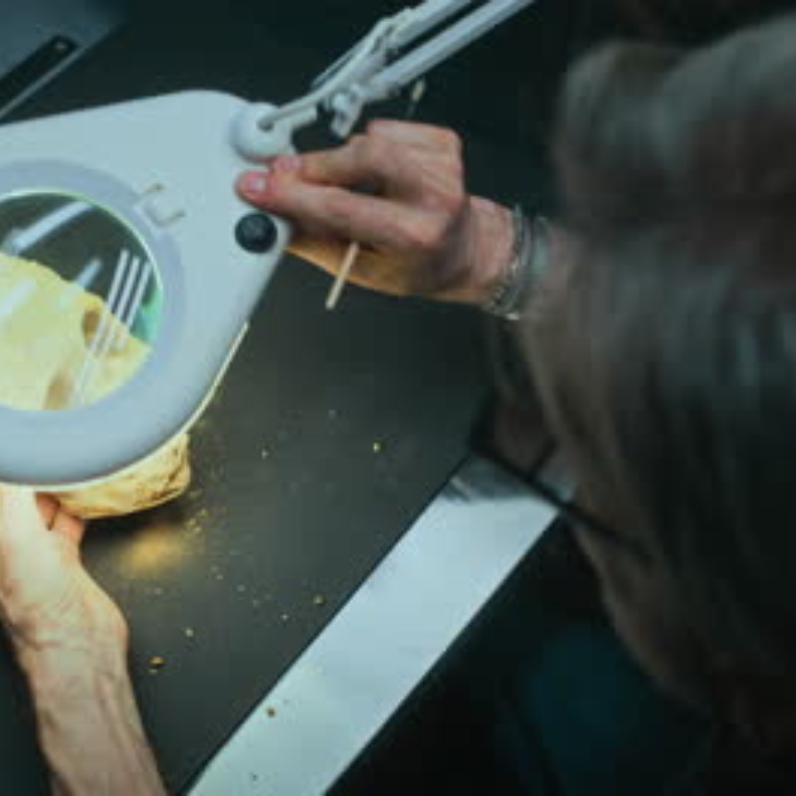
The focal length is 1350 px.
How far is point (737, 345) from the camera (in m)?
0.483
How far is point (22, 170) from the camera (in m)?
0.649
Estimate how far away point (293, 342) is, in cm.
83.9
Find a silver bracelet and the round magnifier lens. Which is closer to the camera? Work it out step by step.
Silver bracelet: at (514, 272), depth ≈ 80.3 cm
Round magnifier lens: at (43, 300), depth ≈ 69.2 cm
Depths: 69.2 < 80.3
Answer: round magnifier lens
